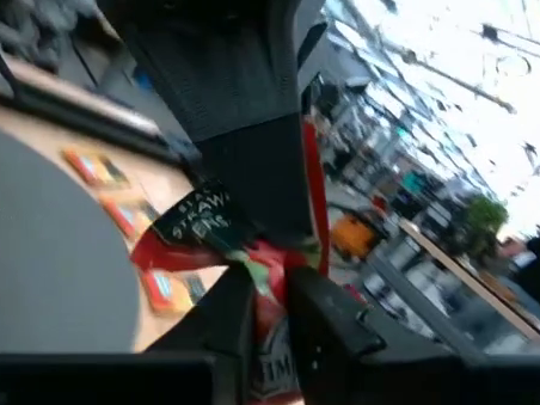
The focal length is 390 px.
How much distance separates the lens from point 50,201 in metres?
0.318

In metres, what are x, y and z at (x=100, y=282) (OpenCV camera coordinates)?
(-0.132, 0.062, 0.289)

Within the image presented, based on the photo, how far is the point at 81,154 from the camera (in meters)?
0.411

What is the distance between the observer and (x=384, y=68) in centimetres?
432.5

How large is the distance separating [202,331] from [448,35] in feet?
15.375

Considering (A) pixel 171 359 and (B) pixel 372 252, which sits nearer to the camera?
(A) pixel 171 359

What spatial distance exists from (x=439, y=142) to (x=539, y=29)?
1232 millimetres

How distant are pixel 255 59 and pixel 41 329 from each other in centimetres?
22.0

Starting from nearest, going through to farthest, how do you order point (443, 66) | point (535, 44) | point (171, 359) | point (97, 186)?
1. point (171, 359)
2. point (97, 186)
3. point (535, 44)
4. point (443, 66)

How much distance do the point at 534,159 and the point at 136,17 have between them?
431.7cm

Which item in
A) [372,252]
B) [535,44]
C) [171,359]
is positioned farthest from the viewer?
[535,44]

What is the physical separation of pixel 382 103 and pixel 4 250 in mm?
4363

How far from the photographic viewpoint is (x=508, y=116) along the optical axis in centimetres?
376.5

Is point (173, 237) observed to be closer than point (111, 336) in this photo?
Yes

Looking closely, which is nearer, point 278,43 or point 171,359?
point 171,359

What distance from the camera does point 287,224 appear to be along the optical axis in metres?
0.100

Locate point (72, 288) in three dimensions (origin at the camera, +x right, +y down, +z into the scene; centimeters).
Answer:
(-14.3, 6.2, 26.5)

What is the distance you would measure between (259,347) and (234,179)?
41 mm

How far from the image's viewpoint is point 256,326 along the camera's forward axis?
8.7 cm

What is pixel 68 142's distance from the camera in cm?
41.1

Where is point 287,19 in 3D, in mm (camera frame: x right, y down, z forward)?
(4, -45, 95)

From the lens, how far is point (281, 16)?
3.73 inches

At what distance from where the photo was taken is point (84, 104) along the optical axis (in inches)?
19.53
